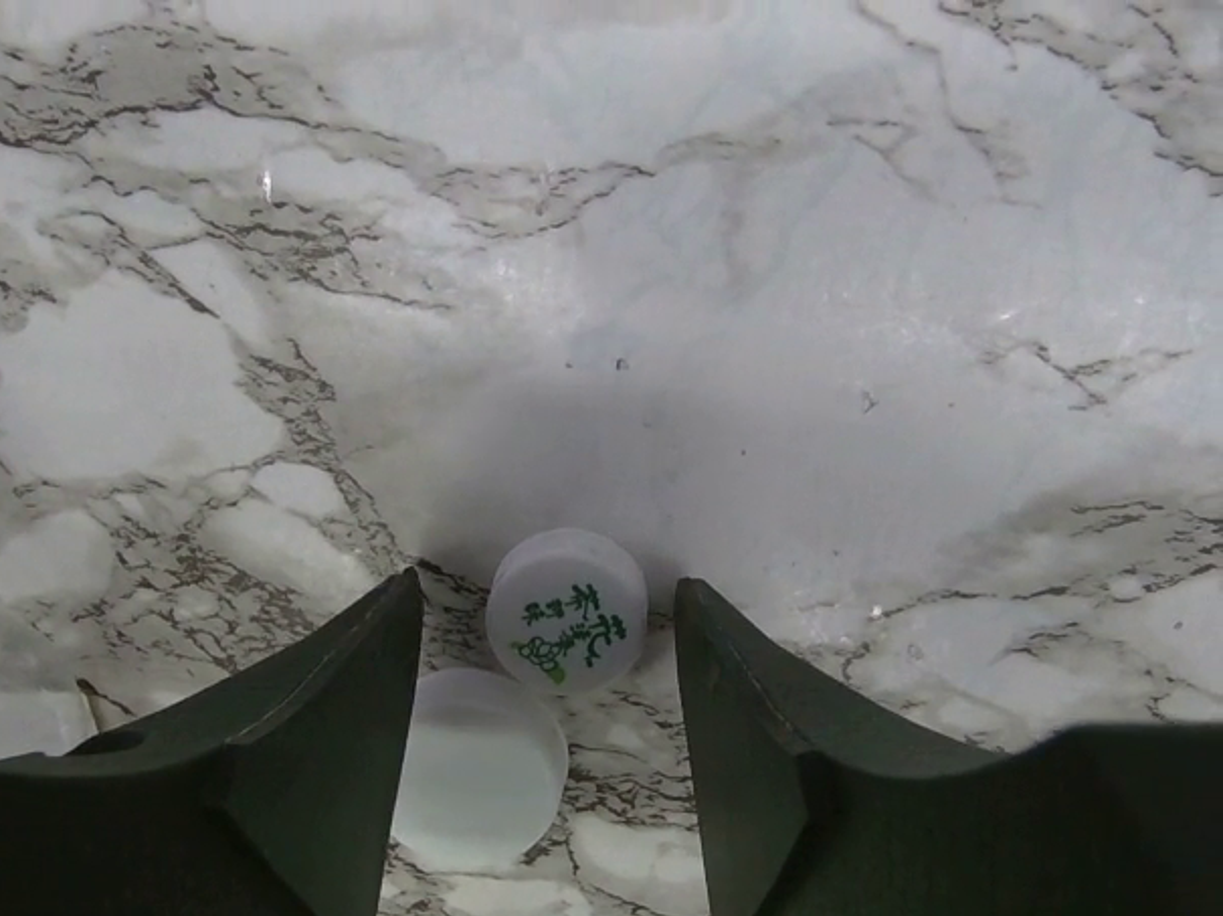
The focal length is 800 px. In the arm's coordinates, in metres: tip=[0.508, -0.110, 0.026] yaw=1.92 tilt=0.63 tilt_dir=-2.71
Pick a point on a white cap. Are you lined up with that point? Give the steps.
White cap: at (569, 591)
Where the gripper would land if lowered vertically: (547, 595)
Gap right in the image ≈ 0.004 m
Gap up in the image ≈ 0.003 m
Image right, in the arm's axes = (cos(yaw), sin(yaw)) = (cos(1.92), sin(1.92)) = (-0.342, 0.940)
Image up, in the arm's axes = (-sin(yaw), cos(yaw)) = (-0.940, -0.342)
Move = gap right · image right + gap up · image up = 0.004 · (-0.342, 0.940) + 0.003 · (-0.940, -0.342) = (-0.004, 0.003) m
Target = tip + move = (0.508, -0.110) + (-0.004, 0.003) = (0.504, -0.107) m
Distance to move = √((-0.004)² + 0.003²) = 0.005 m
Lined up (within 0.02 m)? 0.005 < 0.02, so yes
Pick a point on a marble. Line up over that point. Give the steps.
Marble: at (815, 302)
Where the gripper would land if lowered vertically: (547, 595)
Gap right in the image ≈ 0.046 m
Gap up in the image ≈ 0.053 m
Image right, in the arm's axes = (cos(yaw), sin(yaw)) = (cos(1.92), sin(1.92)) = (-0.342, 0.940)
Image up, in the arm's axes = (-sin(yaw), cos(yaw)) = (-0.940, -0.342)
Move = gap right · image right + gap up · image up = 0.046 · (-0.342, 0.940) + 0.053 · (-0.940, -0.342) = (-0.066, 0.025) m
Target = tip + move = (0.508, -0.110) + (-0.066, 0.025) = (0.442, -0.085) m
Distance to move = √((-0.066)² + 0.025²) = 0.071 m
Lined up to begin with (within 0.02 m)? 0.071 ≥ 0.02, so no
